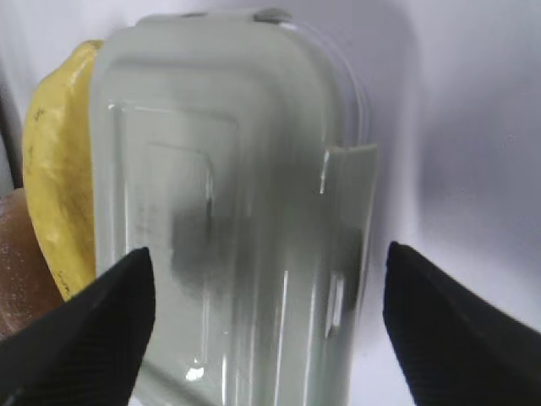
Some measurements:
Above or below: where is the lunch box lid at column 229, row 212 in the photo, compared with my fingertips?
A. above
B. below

A

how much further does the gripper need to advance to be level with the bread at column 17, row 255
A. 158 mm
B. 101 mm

B

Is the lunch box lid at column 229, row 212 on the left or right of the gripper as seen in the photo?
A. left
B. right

A

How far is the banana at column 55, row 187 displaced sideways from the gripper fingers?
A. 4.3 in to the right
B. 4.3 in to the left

B

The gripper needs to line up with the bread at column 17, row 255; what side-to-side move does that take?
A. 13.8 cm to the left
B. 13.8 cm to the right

A

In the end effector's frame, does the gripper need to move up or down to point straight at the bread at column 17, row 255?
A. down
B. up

A

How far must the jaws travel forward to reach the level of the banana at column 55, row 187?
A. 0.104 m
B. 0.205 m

A

